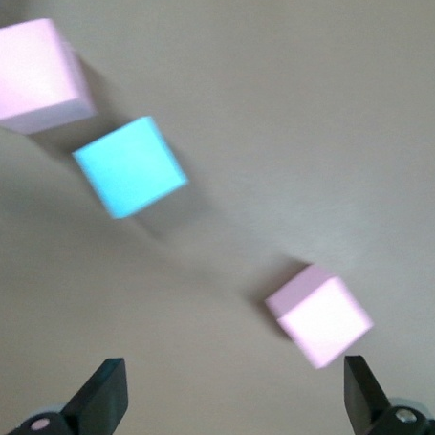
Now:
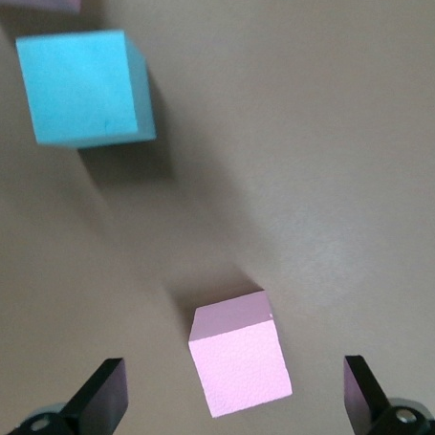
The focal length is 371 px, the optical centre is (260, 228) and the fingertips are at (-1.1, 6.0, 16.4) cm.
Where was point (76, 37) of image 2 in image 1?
[113, 134]
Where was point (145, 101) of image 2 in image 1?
[174, 158]
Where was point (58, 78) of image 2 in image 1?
[114, 166]
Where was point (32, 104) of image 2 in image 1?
[102, 192]
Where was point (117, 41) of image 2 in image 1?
[143, 125]
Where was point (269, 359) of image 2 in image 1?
[345, 306]
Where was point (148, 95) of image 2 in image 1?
[172, 153]
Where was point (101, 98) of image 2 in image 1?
[150, 169]
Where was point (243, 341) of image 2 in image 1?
[317, 304]
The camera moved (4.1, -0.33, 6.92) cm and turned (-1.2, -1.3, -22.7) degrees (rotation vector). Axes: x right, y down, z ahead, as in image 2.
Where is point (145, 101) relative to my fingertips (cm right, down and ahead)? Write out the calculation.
In image 1: (174, 158)
Lens distortion: small
With the camera's turn undone = (174, 158) rotated by (1.2, 1.3, 22.7) degrees = (217, 124)
Shift in x = 217 - 145 = 72 px
Pixels from centre = 217 - 260 = -43 px
Depth = (focal length * move right - pixels from centre * move ahead) / shift = (371 * 4.1 - (-43) * 6.92) / 72 = (1521.1 - (-297.56)) / 72 = 1818.66 / 72 = 25.3 cm
Right of the camera = (x - centre x) * depth / focal length = (145 - 260) * 25.3 / 371 = -7.8 cm
Down from the camera = (y - centre y) * depth / focal length = (101 - 228) * 25.3 / 371 = -8.7 cm
From the fingertips = (right, down, depth) - fingertips = (-7.8, -8.7, 25.3) - (-1.1, 6.0, 16.4) = (-6.7, -14.7, 8.9) cm
Would the fingertips close on that exact spot? no
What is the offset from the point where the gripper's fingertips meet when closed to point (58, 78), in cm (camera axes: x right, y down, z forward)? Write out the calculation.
In image 1: (114, 166)
Lens distortion: small
With the camera's turn undone = (114, 166) rotated by (1.2, 1.3, 22.7) degrees = (159, 109)
Shift in x = 159 - 58 = 101 px
Pixels from centre = 159 - 260 = -101 px
Depth = (focal length * move right - pixels from centre * move ahead) / shift = (371 * 4.1 - (-101) * 6.92) / 101 = (1521.1 - (-698.92)) / 101 = 2220.02 / 101 = 22.0 cm
Right of the camera ≈ -12.1 cm
Down from the camera ≈ -9.0 cm
From the fingertips = (right, down, depth) - fingertips = (-12.1, -9.0, 22.0) - (-1.1, 6.0, 16.4) = (-11.0, -15.0, 5.6) cm
Would the fingertips close on that exact spot? no
